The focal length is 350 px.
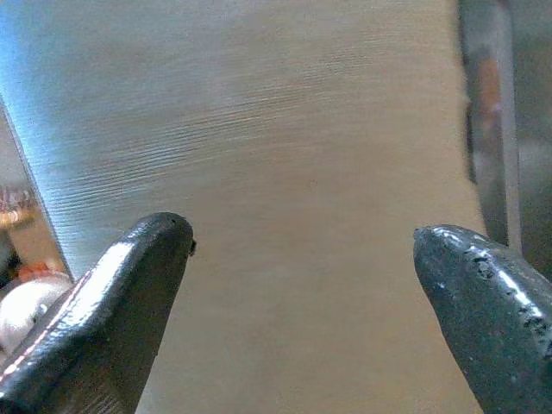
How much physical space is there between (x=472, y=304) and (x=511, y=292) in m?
0.01

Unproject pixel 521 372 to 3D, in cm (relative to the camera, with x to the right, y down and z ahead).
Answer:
(4.4, 3.0, 6.2)

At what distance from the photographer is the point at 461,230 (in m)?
0.09

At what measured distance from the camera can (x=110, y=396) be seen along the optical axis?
0.06 metres

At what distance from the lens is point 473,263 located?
2.93 inches

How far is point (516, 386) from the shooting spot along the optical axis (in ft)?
0.21

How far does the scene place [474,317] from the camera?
0.241 ft

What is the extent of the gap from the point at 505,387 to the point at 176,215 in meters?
0.08

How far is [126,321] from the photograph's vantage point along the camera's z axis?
0.211 feet

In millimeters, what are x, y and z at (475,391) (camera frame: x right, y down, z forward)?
(42, 40, 73)

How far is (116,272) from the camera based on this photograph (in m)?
0.07

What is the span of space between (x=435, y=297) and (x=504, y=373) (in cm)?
2.4

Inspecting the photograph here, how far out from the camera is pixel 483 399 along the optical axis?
0.234 ft

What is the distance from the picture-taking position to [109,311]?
60 millimetres

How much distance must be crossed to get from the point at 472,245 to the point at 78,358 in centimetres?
7.9

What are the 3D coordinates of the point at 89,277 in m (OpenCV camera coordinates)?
(-0.035, 0.014, 0.066)
